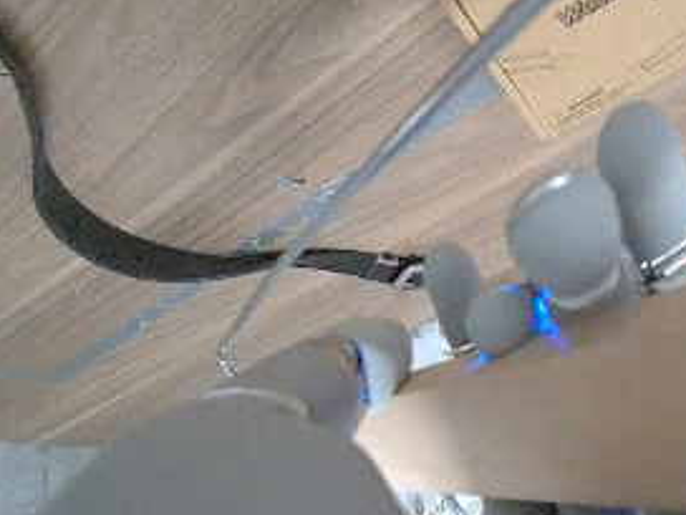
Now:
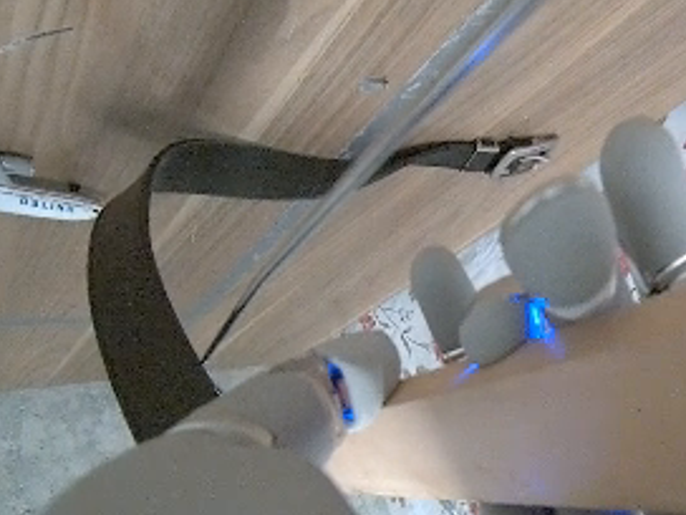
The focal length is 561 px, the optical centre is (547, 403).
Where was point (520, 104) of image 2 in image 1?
[424, 227]
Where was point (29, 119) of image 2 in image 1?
out of view
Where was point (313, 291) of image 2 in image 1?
[198, 372]
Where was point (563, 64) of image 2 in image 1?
[463, 201]
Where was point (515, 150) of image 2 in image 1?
[417, 265]
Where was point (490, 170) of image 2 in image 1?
[391, 281]
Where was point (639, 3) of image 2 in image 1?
[527, 166]
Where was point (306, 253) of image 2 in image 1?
[197, 330]
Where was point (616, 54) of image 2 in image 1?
[509, 202]
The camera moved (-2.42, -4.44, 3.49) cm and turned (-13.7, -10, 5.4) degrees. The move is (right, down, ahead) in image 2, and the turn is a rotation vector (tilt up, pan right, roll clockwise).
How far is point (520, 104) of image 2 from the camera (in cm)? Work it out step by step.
Match in image 1: (424, 227)
Lens distortion: small, but non-square pixels can throw off triangulation
Depth ≈ 46.7 cm
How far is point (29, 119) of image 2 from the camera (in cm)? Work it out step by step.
Match in image 1: out of view, so can't triangulate
Depth ≈ 31.6 cm
